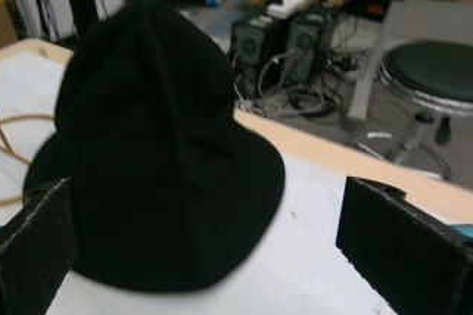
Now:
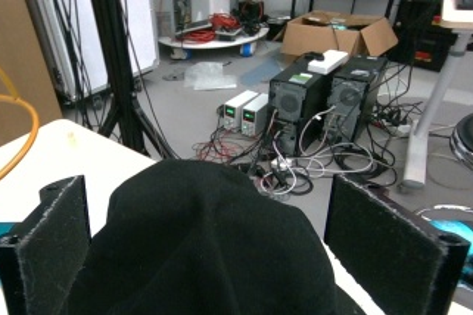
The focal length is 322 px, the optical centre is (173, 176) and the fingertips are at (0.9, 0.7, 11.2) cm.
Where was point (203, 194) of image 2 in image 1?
[143, 4]
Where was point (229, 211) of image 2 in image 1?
[159, 14]
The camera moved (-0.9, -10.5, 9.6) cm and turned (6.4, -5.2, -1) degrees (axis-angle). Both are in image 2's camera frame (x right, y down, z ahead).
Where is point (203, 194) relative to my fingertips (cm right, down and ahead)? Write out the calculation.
Same point in image 1: (143, 4)
Lens distortion: small
Corrected for the turn = (143, 4) rotated by (-6.4, 5.2, 1) degrees = (176, 48)
Shift in y = 48 − 194 = -146 px
Pixels from centre = 48 − 176 = -128 px
Depth = (focal length × move down − pixels from centre × move ahead) / shift = (322 × (-10.5) − (-128) × 9.6) / (-146) = (-3381 − (-1228.8)) / (-146) = -2152.2 / (-146) = 14.7 cm
Right of the camera = (x − centre x) × depth / focal length = (203 − 173) × 14.7 / 322 = 1.4 cm
Down from the camera = (y − centre y) × depth / focal length = (194 − 176) × 14.7 / 322 = 0.8 cm
From the fingertips = (right, down, depth) − fingertips = (1.4, 0.8, 14.7) − (0.9, 0.7, 11.2) = (0.5, 0.1, 3.5) cm
Would closing now pinch that exact spot? no
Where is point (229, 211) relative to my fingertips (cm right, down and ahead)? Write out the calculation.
Same point in image 1: (159, 14)
Lens distortion: small
Corrected for the turn = (159, 14) rotated by (-6.4, 5.2, 1) degrees = (191, 57)
Shift in y = 57 − 211 = -154 px
Pixels from centre = 57 − 176 = -119 px
Depth = (focal length × move down − pixels from centre × move ahead) / shift = (322 × (-10.5) − (-119) × 9.6) / (-154) = (-3381 − (-1142.4)) / (-154) = -2238.6 / (-154) = 14.5 cm
Right of the camera = (x − centre x) × depth / focal length = (229 − 173) × 14.5 / 322 = 2.5 cm
Down from the camera = (y − centre y) × depth / focal length = (211 − 176) × 14.5 / 322 = 1.6 cm
From the fingertips = (right, down, depth) − fingertips = (2.5, 1.6, 14.5) − (0.9, 0.7, 11.2) = (1.6, 0.9, 3.3) cm
Would closing now pinch that exact spot? no
